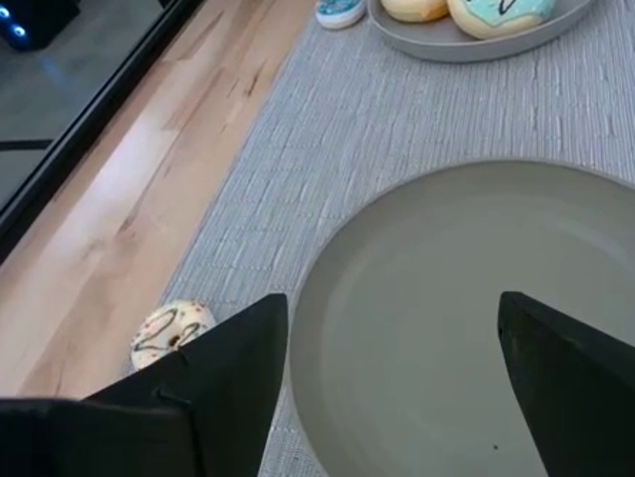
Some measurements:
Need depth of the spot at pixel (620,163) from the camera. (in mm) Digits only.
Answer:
257
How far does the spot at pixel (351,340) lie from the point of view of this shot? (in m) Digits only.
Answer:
0.235
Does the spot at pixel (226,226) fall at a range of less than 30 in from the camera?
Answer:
yes
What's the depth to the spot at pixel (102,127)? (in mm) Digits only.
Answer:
462
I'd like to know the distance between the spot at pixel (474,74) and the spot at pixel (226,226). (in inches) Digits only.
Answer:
8.6
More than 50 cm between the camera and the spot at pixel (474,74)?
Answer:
no
